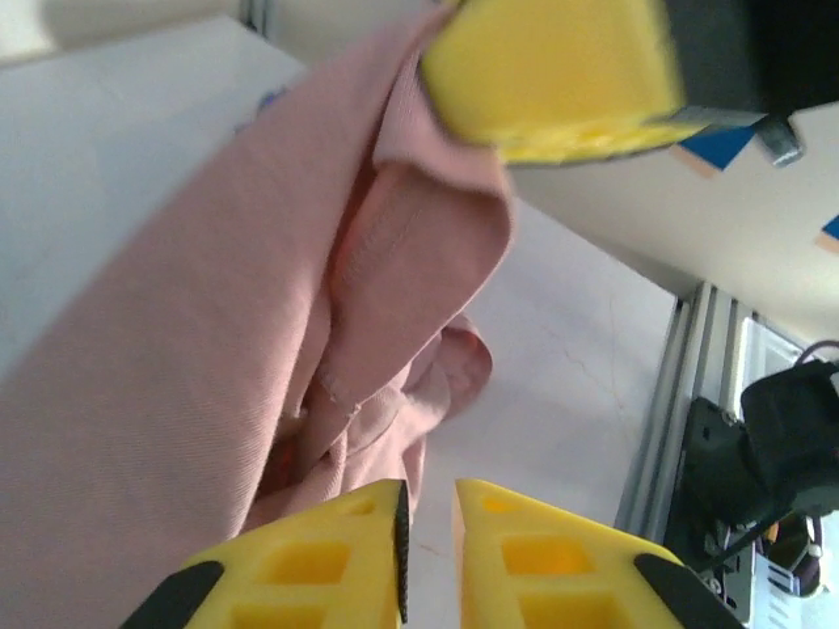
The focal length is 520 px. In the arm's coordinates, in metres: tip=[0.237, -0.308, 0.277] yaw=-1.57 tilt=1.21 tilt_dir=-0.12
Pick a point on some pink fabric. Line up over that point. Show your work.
Pink fabric: pixel (295, 288)
Where the gripper would land: below the image
Offset right in the image ≈ -0.031 m
Offset up in the image ≈ 0.031 m
Image right, in the arm's axes = (cos(yaw), sin(yaw)) = (cos(-1.57), sin(-1.57)) = (0.001, -1.000)
Image up, in the arm's axes = (-sin(yaw), cos(yaw)) = (1.000, 0.001)
Move = offset right × image right + offset up × image up = -0.031 × (0.001, -1.000) + 0.031 × (1.000, 0.001) = (0.031, 0.031) m
Goal = tip + move = (0.237, -0.308) + (0.031, 0.031) = (0.268, -0.277) m
Distance to move = √(0.031² + 0.031²) = 0.044 m
Already lined up (within 0.02 m)? 0.044 ≥ 0.02, so no
